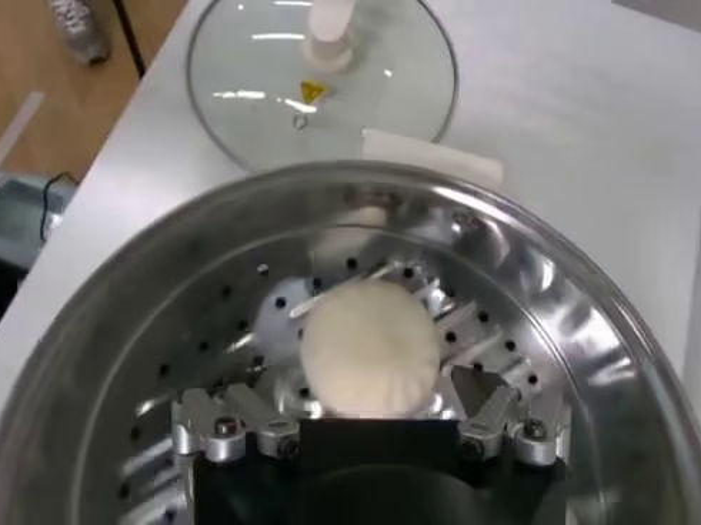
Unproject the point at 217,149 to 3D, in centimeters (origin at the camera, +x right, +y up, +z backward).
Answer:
(-13.2, 11.3, -46.3)

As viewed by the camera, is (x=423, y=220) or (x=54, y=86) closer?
(x=423, y=220)

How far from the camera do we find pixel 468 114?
1.629 ft

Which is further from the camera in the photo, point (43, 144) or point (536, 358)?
point (43, 144)

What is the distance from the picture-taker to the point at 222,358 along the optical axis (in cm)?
26.4

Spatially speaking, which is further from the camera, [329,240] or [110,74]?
[110,74]

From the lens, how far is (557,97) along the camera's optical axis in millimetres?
515

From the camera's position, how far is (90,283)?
198mm

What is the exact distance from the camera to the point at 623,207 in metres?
0.486

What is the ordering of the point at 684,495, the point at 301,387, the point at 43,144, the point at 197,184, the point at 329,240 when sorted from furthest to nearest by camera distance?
the point at 43,144 → the point at 197,184 → the point at 329,240 → the point at 301,387 → the point at 684,495

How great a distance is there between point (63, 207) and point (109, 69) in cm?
57.4

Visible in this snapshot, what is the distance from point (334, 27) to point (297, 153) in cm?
12.0

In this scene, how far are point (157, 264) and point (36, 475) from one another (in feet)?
0.338

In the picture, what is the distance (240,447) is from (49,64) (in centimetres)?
158.4

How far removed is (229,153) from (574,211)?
353mm

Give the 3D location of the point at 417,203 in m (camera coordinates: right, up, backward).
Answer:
(0.036, 0.032, -0.252)

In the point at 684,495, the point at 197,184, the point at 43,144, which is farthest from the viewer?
the point at 43,144

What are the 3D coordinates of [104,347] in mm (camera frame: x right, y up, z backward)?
(-124, -43, -232)

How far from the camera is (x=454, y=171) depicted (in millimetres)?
244

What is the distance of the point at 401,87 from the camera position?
492 millimetres

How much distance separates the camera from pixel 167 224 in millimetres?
207

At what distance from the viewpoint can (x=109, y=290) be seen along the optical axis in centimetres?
20.3

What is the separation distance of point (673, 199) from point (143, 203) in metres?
0.540
